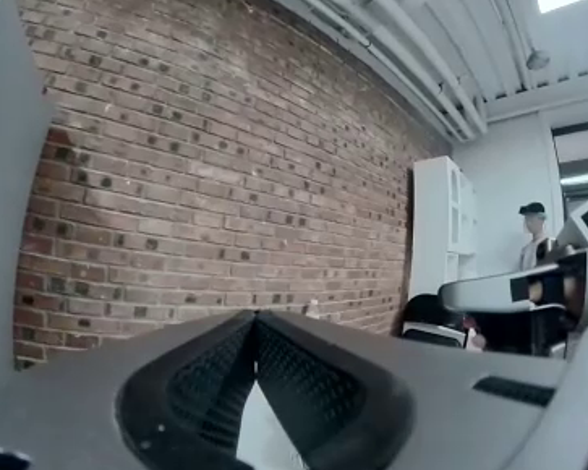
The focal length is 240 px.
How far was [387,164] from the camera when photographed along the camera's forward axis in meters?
1.671

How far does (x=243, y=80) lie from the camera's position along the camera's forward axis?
3.030ft

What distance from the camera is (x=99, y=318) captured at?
2.080ft

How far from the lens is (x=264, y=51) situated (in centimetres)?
98.8

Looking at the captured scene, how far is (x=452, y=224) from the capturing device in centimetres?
166.3

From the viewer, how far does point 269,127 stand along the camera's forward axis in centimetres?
102.2

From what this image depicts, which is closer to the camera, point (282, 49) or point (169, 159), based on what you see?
point (169, 159)

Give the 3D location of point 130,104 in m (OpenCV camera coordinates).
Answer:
(-0.554, -0.442, 0.641)

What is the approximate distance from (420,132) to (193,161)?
2138 mm

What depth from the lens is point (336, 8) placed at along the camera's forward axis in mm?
1083

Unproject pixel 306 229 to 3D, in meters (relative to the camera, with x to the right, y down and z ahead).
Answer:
(0.063, -0.026, 1.184)

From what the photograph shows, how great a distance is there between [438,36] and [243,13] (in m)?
1.713

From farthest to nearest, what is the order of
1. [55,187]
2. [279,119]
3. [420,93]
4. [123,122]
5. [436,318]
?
[420,93] → [436,318] → [279,119] → [123,122] → [55,187]

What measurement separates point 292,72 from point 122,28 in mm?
834

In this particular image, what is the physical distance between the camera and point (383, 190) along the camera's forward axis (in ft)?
5.327

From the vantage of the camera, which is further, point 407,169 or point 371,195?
point 407,169

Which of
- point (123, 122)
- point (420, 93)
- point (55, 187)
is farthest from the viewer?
point (420, 93)

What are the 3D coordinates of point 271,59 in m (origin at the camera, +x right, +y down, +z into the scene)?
(-0.084, -0.864, 1.016)

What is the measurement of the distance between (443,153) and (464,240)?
45.68 inches

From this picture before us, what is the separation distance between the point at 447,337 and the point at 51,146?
2172mm

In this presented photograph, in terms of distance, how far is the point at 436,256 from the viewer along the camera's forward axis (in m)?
1.636

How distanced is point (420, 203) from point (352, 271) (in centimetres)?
81.4

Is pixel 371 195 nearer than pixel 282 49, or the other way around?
pixel 282 49
